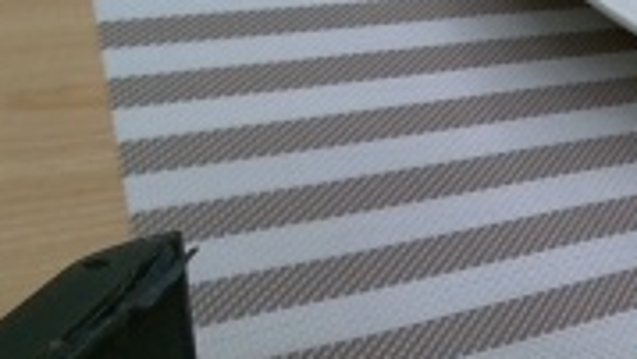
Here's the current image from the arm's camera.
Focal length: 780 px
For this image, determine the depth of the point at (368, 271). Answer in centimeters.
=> 19.1 cm, roughly.
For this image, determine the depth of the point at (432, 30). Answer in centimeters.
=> 24.7 cm, roughly.
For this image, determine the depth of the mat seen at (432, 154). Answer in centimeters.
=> 21.5 cm, roughly.
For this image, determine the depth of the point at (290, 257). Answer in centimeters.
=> 19.2 cm, roughly.
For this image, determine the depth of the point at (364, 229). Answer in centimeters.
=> 19.9 cm, roughly.
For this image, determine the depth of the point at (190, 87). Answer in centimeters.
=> 22.4 cm, roughly.
